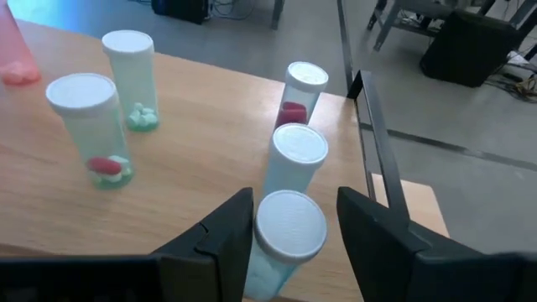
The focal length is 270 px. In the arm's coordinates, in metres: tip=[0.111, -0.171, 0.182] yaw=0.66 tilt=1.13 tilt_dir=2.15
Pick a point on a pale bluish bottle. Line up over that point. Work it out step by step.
Pale bluish bottle: pixel (289, 226)
Spot straight below the gripper: (275, 255)
Gap right in the picture ≈ -0.007 m (measured in the arm's xy plane; from this camera angle, the point appears right of the landing spot)
Gap up in the picture ≈ -0.017 m (measured in the arm's xy plane; from this camera angle, the point appears above the landing spot)
Picture right, in the arm's axes = (cos(yaw), sin(yaw)) = (cos(0.66), sin(0.66)) = (0.790, 0.613)
Picture up, in the arm's axes = (-sin(yaw), cos(yaw)) = (-0.613, 0.790)
Move = gap right · picture right + gap up · picture up = -0.007 · (0.790, 0.613) + (-0.017) · (-0.613, 0.790) = (0.005, -0.018) m
Goal = tip + move = (0.111, -0.171) + (0.005, -0.018) = (0.116, -0.189) m
Length of the move = √(0.005² + (-0.018)²) = 0.019 m
Lined up already (within 0.02 m)? 0.019 < 0.02, so yes
